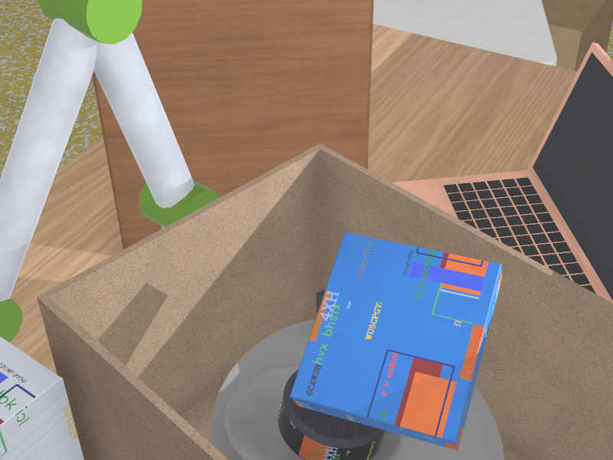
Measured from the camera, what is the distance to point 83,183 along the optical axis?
117.6 cm

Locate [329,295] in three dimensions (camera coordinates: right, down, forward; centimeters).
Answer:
(1.7, 5.0, 68.5)

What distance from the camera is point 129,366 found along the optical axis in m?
0.780

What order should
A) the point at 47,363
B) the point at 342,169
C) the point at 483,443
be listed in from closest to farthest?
the point at 483,443 < the point at 342,169 < the point at 47,363

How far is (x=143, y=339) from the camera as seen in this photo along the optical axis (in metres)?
0.776

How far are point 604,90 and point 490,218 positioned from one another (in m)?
0.198

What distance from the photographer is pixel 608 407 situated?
707 mm

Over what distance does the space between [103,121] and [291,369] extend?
354 mm

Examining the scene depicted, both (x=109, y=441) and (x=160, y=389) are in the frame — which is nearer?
(x=109, y=441)

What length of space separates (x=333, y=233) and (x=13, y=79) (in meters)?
2.311

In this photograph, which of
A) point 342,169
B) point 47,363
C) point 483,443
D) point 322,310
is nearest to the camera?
point 322,310

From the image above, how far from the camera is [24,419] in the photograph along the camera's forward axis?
0.657m

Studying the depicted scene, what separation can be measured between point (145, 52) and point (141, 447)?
415 mm

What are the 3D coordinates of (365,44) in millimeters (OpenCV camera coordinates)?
(60, -187, 909)

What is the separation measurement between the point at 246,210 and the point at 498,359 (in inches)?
10.05

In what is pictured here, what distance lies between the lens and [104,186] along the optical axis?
117.0 cm

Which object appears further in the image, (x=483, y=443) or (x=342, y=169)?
(x=342, y=169)

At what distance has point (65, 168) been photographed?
1205 mm

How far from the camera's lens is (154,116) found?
2.575ft

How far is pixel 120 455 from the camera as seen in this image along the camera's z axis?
2.300 feet

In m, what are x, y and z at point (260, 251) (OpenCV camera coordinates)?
(-0.043, 0.020, 0.837)

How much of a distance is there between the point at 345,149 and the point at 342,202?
6.07 inches

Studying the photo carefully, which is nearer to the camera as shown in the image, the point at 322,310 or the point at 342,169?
the point at 322,310
